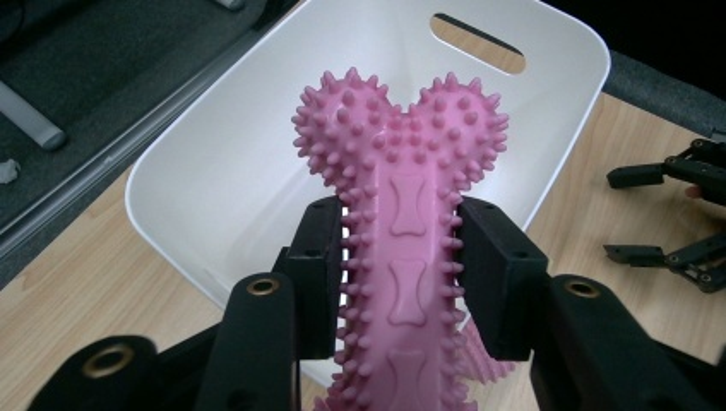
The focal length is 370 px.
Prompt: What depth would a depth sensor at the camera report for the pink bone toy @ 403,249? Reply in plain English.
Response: About 3 inches from the camera.

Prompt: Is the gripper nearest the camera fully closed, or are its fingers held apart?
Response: The gripper is partly open, with its fingers held apart by the object between them.

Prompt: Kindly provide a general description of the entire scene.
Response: A black two-fingered gripper holds a pink, bone-shaped object covered in small spikes in front of a white container. The container stands on a light wooden surface, and part of another black gripper is visible at the right. A dark grey floor area appears at the upper left.

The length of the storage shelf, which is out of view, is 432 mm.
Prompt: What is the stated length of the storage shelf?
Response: 432 mm

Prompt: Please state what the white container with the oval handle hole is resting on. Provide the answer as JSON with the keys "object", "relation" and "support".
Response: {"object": "white container", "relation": "on", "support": "light wooden surface"}

